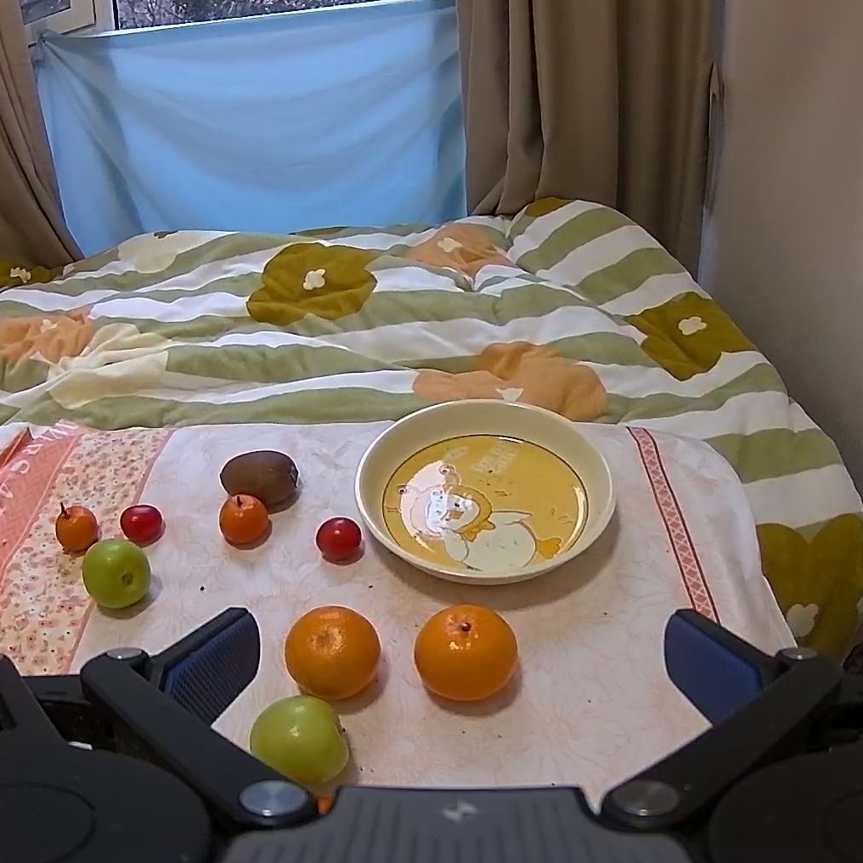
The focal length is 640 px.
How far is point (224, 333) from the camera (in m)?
1.077
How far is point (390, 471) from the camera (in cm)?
52.7
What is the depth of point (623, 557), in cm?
46.7
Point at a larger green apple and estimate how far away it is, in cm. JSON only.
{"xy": [116, 572], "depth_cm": 40.8}
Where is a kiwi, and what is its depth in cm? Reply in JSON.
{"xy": [267, 476], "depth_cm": 49.7}
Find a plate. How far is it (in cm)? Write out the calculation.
Location: (475, 488)
Endpoints: (356, 492), (612, 492)
Apparent span = 612 - 356 = 256 px
Actual span ≈ 19.7 cm
Depth = focal length * actual span / apparent span = 640 * 19.7 / 256 = 49.2 cm
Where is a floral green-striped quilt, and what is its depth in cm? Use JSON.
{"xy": [560, 308], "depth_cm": 105.3}
